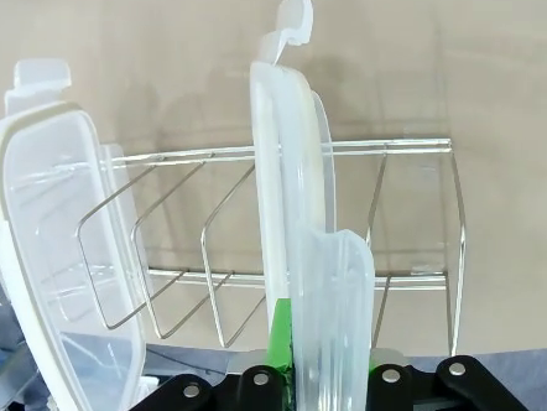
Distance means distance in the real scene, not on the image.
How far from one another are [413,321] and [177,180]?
7.47 inches

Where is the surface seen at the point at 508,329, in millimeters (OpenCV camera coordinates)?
(161, 87, 273)

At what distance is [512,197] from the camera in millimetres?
241

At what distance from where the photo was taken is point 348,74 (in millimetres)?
245

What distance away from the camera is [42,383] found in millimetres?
2110

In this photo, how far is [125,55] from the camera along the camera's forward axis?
281 millimetres

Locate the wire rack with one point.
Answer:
[412, 211]

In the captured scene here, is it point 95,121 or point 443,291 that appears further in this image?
point 95,121

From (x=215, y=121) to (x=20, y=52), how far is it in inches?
7.23

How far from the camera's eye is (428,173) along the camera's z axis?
0.252m

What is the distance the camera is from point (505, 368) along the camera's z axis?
1252 mm

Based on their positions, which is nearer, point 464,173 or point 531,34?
point 531,34

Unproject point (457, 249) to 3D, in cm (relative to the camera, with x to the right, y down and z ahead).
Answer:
(11.5, 2.8, 26.4)

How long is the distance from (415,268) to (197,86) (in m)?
0.181

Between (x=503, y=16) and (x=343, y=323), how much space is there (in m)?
0.194

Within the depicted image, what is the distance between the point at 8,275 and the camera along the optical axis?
15.1 centimetres

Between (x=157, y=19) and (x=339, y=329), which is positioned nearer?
(x=339, y=329)

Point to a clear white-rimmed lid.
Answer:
[291, 187]

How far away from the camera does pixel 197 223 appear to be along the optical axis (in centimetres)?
31.5
